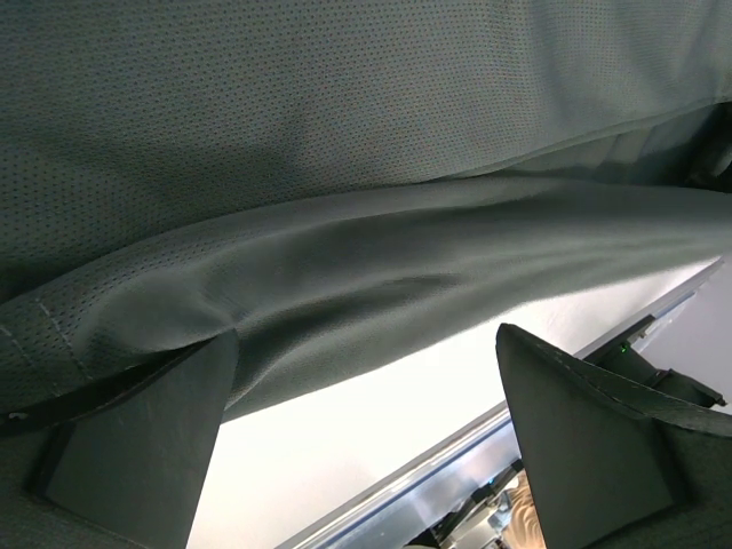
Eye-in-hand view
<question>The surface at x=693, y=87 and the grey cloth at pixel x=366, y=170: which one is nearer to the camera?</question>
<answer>The grey cloth at pixel x=366, y=170.</answer>
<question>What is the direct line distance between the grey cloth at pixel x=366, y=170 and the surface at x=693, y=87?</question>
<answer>18.7 cm.</answer>
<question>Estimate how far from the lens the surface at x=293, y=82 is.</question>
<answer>10.1 cm.</answer>
